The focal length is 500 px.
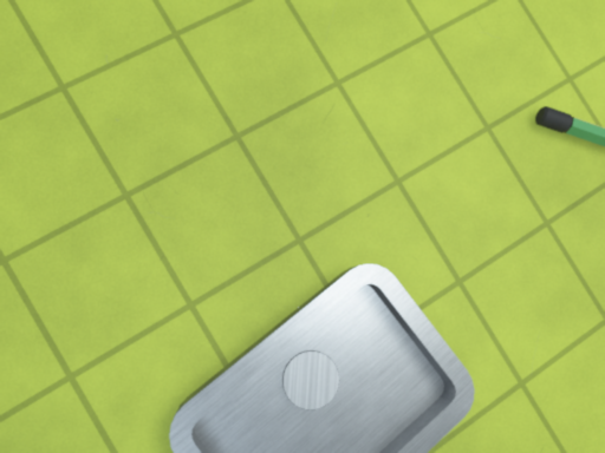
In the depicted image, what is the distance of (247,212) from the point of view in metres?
0.197

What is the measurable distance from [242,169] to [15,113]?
8.8 centimetres

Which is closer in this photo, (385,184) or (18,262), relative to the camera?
(18,262)

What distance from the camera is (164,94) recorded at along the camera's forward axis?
19.8 cm

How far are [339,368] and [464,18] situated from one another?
0.163m

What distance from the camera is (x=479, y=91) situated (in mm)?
220

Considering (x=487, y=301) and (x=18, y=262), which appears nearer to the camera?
(x=18, y=262)

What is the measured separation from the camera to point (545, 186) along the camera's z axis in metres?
0.218

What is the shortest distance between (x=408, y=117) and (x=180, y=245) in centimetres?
11.0

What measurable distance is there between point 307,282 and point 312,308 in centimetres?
1.7

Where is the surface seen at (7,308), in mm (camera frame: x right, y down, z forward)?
(-107, 30, 179)

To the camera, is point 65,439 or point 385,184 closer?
point 65,439

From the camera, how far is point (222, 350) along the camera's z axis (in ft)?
0.618

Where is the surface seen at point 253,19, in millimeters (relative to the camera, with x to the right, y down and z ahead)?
(-21, -87, 208)

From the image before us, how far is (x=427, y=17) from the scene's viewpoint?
22.1 cm

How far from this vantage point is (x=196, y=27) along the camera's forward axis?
204mm

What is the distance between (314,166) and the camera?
0.204 m
